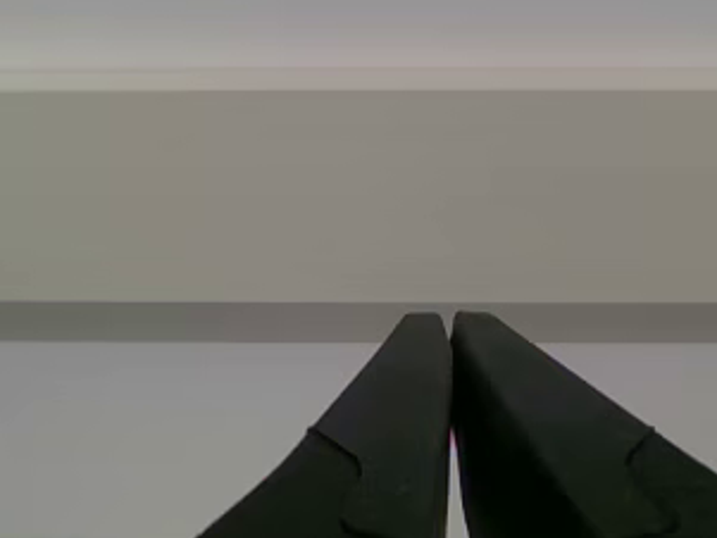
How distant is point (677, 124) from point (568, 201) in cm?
6.5

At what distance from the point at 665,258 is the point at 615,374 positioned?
0.284 ft

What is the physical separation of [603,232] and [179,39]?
0.239 meters

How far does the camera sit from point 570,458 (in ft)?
0.227

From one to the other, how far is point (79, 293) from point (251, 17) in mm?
174

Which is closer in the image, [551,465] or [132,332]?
[551,465]

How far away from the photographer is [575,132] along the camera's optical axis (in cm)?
46.0

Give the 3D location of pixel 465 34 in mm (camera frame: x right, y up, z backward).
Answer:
(54, 118, -460)

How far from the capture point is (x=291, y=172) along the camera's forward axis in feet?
1.533

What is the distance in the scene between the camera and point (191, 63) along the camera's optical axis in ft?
1.531

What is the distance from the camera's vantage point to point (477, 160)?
466mm

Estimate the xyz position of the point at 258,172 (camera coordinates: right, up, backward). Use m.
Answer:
(-0.050, 0.049, -0.467)

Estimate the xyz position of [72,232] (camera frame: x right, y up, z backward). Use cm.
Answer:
(-14.9, 2.0, -48.2)

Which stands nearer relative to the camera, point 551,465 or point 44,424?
point 551,465

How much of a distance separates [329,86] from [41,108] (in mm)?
143

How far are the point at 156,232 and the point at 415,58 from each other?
6.33 inches

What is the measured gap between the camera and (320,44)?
0.462 meters

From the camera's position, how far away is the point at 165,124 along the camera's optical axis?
0.456 m

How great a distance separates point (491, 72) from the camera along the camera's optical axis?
464 millimetres

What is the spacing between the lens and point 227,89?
448 millimetres

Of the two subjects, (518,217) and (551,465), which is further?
(518,217)
